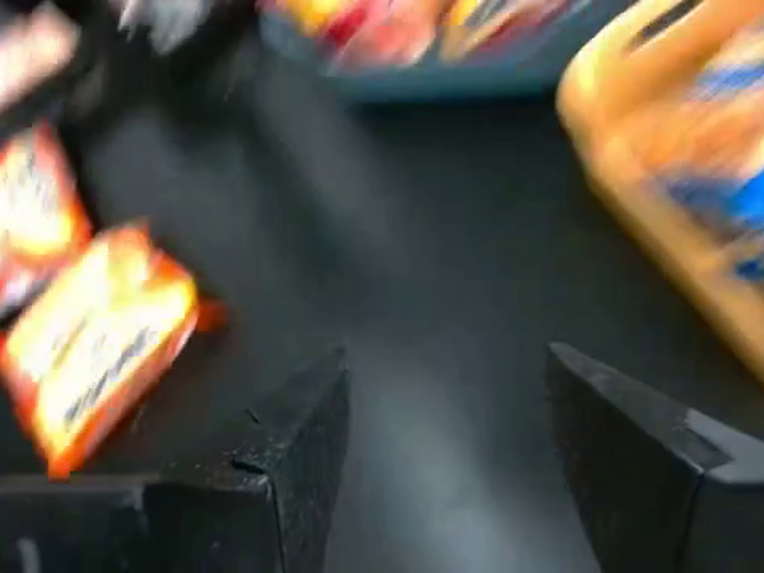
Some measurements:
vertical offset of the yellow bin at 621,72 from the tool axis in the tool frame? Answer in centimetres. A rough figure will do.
up 6 centimetres
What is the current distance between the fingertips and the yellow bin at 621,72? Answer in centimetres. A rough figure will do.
22 centimetres
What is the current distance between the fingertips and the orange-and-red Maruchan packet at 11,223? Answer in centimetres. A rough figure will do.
41 centimetres
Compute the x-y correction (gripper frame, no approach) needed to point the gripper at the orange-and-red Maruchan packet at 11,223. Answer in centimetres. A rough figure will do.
left 30 centimetres, then down 4 centimetres
